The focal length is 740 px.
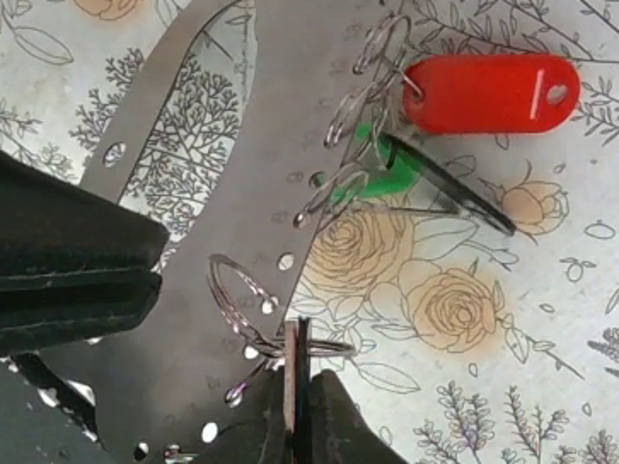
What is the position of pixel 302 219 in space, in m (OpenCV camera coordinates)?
(-0.001, -0.002, 0.147)

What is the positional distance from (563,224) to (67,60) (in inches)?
6.26

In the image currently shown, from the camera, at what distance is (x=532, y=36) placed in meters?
0.21

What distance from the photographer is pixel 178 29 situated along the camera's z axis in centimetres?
22.4

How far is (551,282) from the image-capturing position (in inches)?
8.75

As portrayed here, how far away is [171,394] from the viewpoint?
141 millimetres

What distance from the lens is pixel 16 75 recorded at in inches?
9.31

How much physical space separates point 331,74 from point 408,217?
76 millimetres

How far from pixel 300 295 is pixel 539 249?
75 mm

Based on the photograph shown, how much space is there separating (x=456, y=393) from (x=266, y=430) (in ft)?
0.47

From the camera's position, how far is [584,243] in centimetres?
21.9

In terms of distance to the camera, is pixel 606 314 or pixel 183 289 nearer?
pixel 183 289

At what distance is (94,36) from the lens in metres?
0.23

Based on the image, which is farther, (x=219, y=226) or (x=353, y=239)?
(x=353, y=239)

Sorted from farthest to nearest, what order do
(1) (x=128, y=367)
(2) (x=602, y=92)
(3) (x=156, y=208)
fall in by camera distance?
(3) (x=156, y=208), (2) (x=602, y=92), (1) (x=128, y=367)

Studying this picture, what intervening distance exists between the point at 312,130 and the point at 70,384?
0.500 ft

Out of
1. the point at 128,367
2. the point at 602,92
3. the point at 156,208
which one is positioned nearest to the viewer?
the point at 128,367

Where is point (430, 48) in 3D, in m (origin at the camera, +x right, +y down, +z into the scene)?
(0.034, -0.052, 0.215)

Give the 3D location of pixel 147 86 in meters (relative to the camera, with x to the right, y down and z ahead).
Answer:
(-0.049, -0.044, 0.227)

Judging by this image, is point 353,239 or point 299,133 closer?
point 299,133

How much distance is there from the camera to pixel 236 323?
0.467 ft

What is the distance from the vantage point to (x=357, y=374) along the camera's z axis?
0.782 feet

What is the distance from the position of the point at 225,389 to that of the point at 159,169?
113 mm
